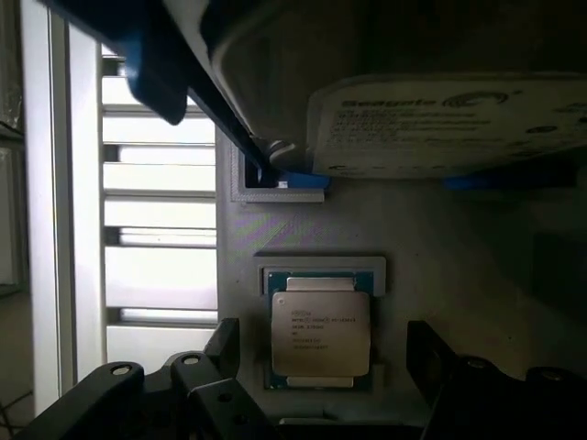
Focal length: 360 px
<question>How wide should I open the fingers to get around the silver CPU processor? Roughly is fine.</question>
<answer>About 4 cm, judging by the image.</answer>
